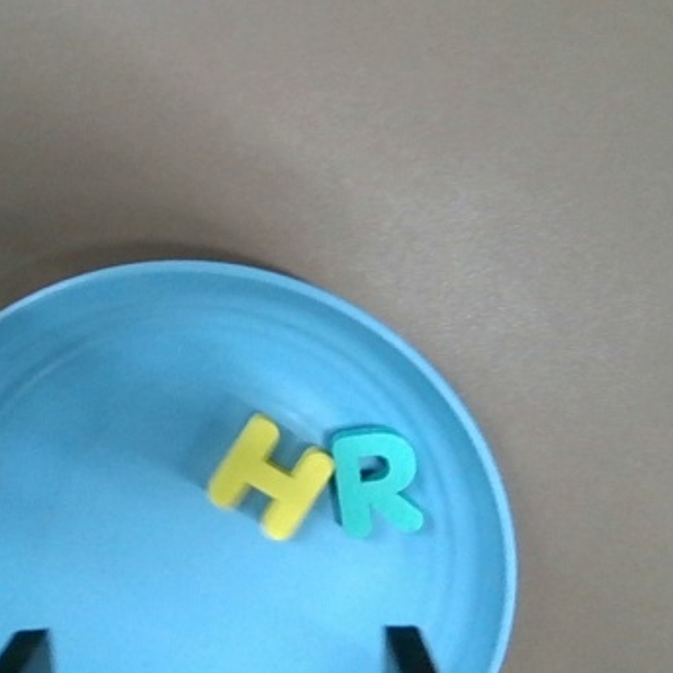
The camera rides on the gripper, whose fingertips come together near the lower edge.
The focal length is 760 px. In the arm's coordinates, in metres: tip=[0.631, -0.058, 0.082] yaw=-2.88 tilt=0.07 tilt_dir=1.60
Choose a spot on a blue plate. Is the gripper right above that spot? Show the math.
Blue plate: at (49, 462)
Going straight down, the gripper lands at: (236, 514)
Error right in the picture ≈ -0.059 m
Error up in the picture ≈ 0.018 m
Picture right, in the arm's axes = (cos(yaw), sin(yaw)) = (cos(-2.88), sin(-2.88)) = (-0.966, -0.259)
Picture up, in the arm's axes = (-sin(yaw), cos(yaw)) = (0.259, -0.966)
Move = error right · picture right + error up · picture up = -0.059 · (-0.966, -0.259) + 0.018 · (0.259, -0.966) = (0.062, -0.002) m
Goal = tip + move = (0.631, -0.058) + (0.062, -0.002) = (0.693, -0.060) m
Length of the move = √(0.062² + (-0.002)²) = 0.062 m
Lined up (within 0.02 m)? 0.062 ≥ 0.02, so no
